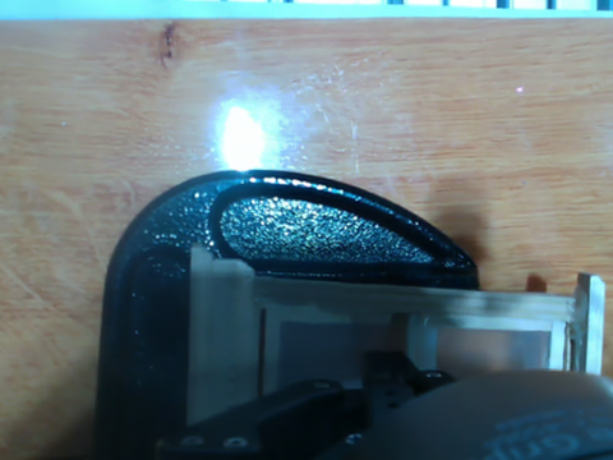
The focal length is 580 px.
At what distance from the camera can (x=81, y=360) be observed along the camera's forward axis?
22.4cm

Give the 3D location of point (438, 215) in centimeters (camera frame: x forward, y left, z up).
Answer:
(24.1, -5.5, 0.6)

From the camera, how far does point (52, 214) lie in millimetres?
220

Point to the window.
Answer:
[383, 318]

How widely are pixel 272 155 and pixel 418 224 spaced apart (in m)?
0.063

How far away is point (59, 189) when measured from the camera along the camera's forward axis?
220 mm

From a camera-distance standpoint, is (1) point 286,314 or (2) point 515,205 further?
(2) point 515,205

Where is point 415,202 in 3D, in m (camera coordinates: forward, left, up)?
(0.239, -0.045, 0.011)

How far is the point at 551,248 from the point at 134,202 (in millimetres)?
173

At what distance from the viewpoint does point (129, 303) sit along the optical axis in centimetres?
21.0

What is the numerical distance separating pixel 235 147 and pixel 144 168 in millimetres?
36

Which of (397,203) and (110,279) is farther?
(397,203)

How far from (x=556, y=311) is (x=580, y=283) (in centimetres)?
1.4

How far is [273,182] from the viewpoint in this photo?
0.700 feet

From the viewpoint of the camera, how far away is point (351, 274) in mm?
218

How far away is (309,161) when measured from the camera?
9.16 inches

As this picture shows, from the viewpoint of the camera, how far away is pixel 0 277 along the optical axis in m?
0.218

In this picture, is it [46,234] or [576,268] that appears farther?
[576,268]
